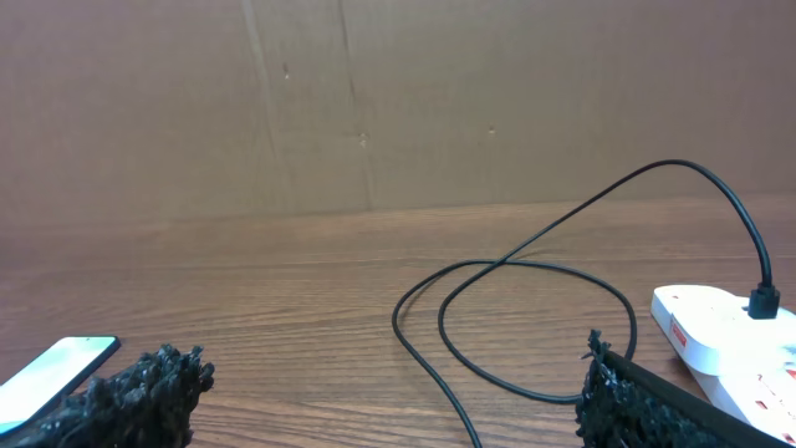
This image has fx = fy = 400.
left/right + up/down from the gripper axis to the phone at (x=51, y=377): In the gripper's frame, pointing the fingers straight at the phone at (x=51, y=377) calls for a shift of 0.327 m to the left and 0.221 m down.
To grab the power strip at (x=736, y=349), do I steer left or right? For the power strip at (x=736, y=349), it's right.
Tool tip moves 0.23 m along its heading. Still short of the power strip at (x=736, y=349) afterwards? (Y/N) N
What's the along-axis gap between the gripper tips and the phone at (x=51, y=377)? 0.210 m from the fingertips.
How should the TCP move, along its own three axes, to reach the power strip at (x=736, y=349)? Move 0.219 m to the right, 0.109 m down and 0.129 m forward.
